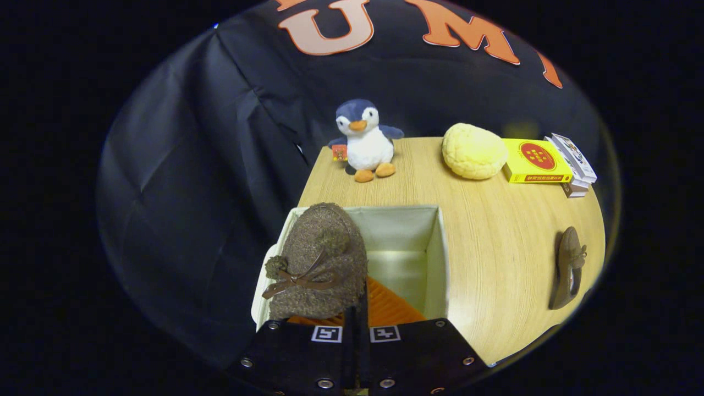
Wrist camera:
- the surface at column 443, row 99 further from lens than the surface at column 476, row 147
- Yes.
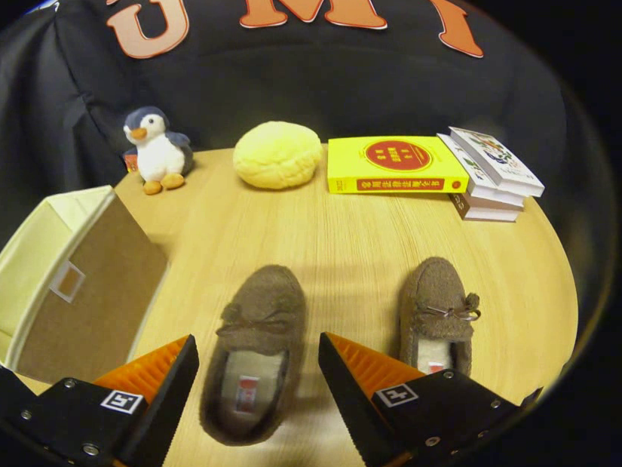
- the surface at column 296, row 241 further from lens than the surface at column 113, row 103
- No.
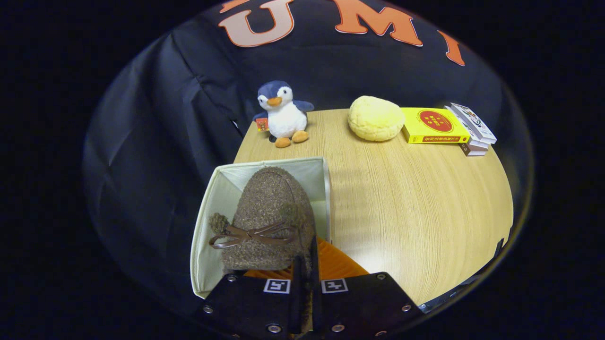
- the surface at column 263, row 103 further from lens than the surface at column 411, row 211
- Yes.
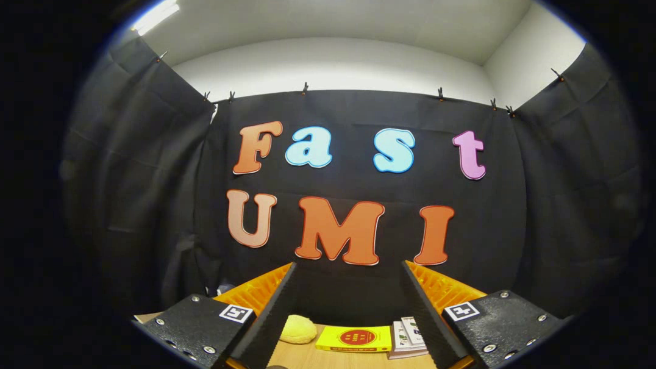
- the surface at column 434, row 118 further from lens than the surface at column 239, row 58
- No.
